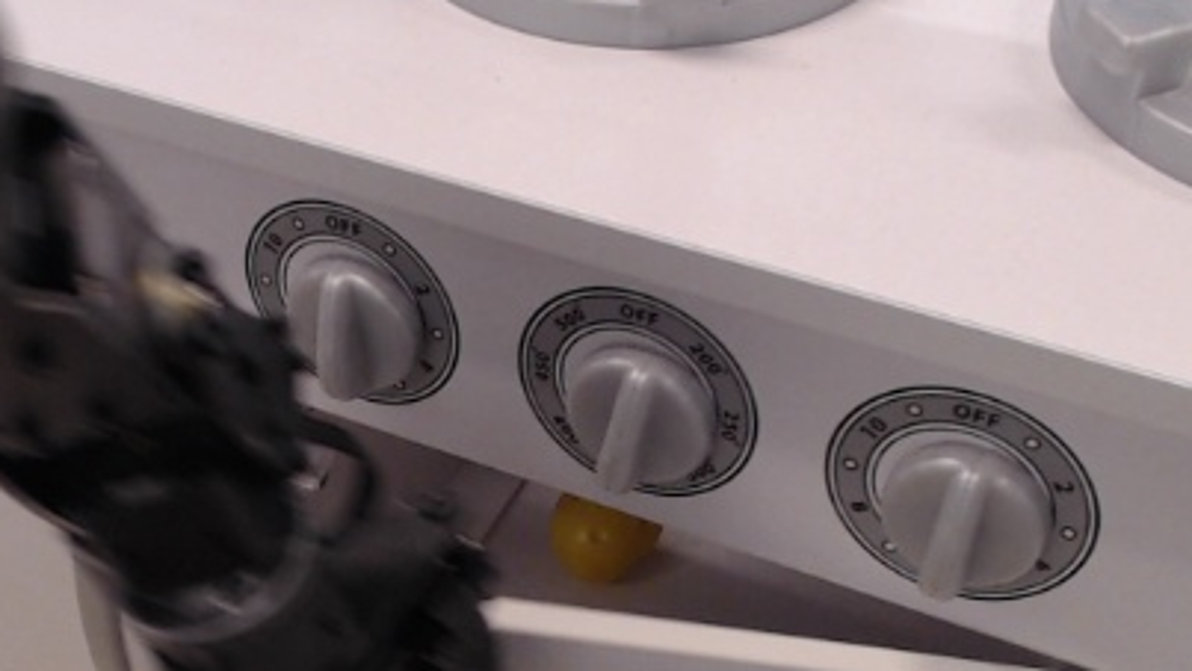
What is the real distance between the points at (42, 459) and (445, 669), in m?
0.121
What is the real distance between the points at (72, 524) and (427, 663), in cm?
11.3
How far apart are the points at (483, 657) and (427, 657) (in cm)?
1.3
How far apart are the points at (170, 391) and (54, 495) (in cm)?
4.1
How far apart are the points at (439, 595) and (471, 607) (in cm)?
0.8
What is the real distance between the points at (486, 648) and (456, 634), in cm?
1.5
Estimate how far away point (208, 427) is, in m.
0.313
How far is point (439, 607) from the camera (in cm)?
39.4
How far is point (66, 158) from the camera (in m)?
0.265
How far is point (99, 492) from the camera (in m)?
0.312
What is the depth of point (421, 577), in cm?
39.5
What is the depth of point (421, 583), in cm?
39.4
